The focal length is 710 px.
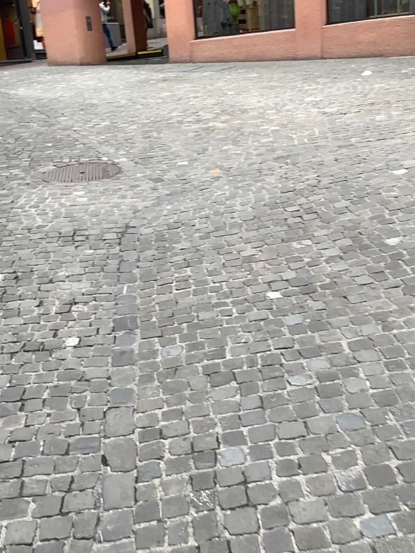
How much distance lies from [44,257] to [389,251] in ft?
6.87

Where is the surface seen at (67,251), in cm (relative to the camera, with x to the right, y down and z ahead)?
(-89, -16, 451)

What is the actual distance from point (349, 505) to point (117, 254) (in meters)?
2.61

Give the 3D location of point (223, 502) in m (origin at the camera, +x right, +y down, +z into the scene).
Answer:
(0.05, 0.71, 2.20)

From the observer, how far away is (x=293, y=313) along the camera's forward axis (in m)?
3.31

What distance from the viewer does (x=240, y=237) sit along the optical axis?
436cm

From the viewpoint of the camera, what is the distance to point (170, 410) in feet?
8.96

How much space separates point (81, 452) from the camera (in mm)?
2533

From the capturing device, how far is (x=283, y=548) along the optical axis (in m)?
1.99

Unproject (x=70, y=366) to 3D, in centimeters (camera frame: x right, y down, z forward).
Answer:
(-61, 40, 313)

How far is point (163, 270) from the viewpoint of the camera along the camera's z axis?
4.06m

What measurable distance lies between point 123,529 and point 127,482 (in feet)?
0.72

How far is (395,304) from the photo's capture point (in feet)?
10.6

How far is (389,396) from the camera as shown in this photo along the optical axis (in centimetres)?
260

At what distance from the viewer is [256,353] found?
3030mm
